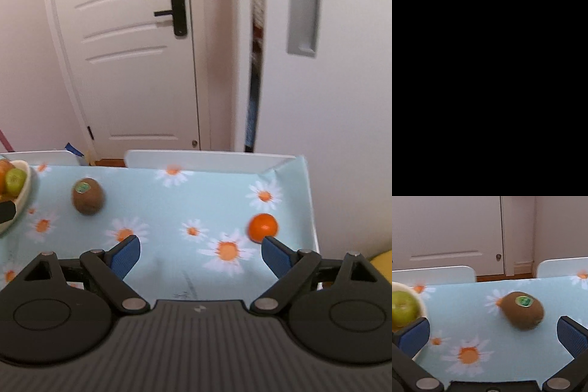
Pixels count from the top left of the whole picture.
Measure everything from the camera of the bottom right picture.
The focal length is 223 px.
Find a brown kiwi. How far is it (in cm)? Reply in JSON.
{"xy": [521, 310], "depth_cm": 28.7}
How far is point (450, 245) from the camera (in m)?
1.365
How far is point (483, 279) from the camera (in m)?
1.522
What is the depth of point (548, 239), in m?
1.000
